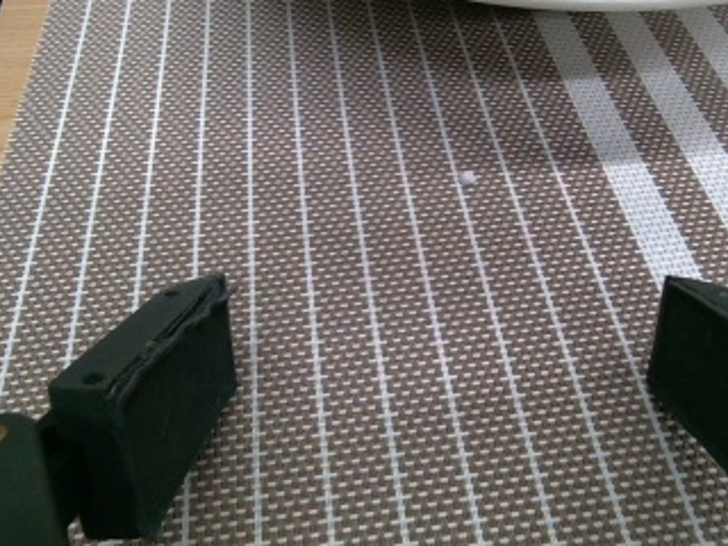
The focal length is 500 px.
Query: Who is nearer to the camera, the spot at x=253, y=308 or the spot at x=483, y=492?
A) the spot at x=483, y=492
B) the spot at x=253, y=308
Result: A
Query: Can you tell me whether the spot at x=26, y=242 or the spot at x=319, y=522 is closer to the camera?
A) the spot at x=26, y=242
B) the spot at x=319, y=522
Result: B
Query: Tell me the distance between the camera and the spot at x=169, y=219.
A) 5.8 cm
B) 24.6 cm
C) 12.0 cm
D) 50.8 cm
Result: C
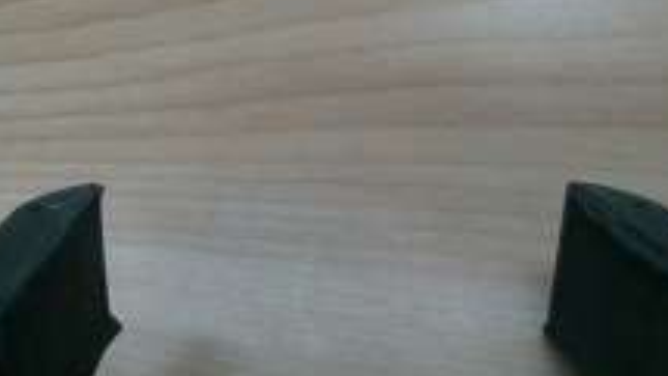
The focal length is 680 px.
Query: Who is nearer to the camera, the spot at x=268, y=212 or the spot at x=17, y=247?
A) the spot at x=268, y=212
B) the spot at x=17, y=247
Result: B
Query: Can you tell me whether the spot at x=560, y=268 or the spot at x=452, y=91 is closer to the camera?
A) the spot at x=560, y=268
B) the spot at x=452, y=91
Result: A
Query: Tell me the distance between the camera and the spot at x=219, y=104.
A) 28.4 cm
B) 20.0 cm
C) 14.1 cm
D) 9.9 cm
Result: C
